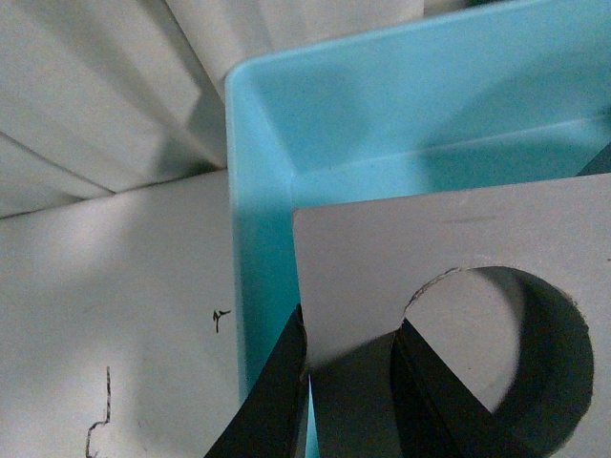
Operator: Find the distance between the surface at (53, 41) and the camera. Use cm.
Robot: about 16.4 cm
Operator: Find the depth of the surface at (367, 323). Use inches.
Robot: about 3.4 in
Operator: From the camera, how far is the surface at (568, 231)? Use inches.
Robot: about 3.5 in
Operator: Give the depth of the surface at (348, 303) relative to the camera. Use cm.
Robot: about 8.7 cm
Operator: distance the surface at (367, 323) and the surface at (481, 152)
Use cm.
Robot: about 21.6 cm
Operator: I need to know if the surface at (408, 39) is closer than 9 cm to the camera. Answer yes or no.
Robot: no
